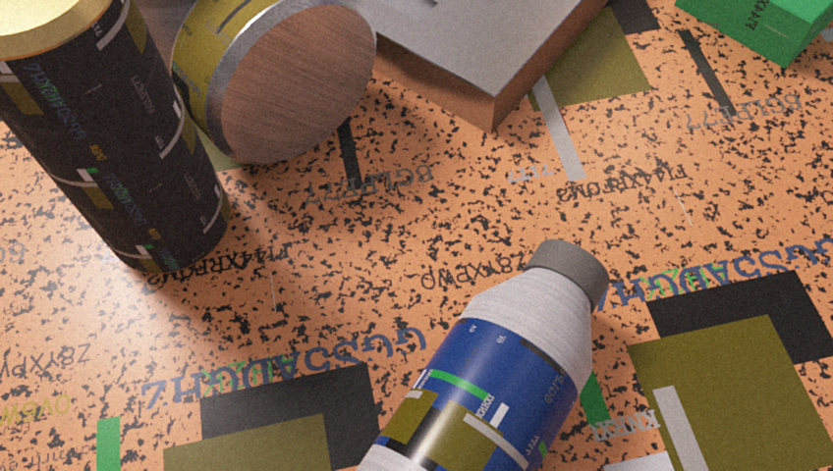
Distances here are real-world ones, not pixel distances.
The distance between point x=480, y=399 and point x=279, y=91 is 14.8cm.
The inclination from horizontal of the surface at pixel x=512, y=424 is 27 degrees.
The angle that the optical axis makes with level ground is 60 degrees.
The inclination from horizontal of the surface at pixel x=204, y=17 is 31 degrees.
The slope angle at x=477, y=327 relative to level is 35 degrees.
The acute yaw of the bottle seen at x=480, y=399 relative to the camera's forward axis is 36 degrees.
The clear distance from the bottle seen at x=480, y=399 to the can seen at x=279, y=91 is 11.2cm.
